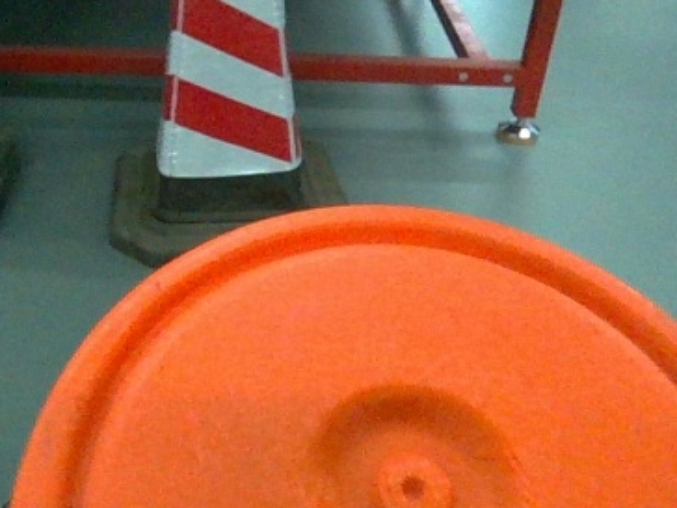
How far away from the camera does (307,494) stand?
0.288ft

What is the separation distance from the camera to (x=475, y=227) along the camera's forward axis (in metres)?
0.093

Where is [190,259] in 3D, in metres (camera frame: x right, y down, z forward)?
(-0.019, 0.001, 0.092)

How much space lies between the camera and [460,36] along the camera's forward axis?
59.79 inches

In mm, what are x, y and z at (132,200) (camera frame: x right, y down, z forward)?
(-321, -84, 1136)

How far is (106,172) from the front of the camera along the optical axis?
49.81 inches

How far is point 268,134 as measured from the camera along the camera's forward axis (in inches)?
41.90

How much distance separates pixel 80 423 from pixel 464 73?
1360 mm

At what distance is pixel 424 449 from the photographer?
0.090 m

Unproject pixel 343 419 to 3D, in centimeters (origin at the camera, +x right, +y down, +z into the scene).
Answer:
(0.0, 2.0, 9.1)

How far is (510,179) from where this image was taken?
133.6 cm

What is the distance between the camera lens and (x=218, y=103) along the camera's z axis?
40.37 inches

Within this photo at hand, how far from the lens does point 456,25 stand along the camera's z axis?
5.195ft
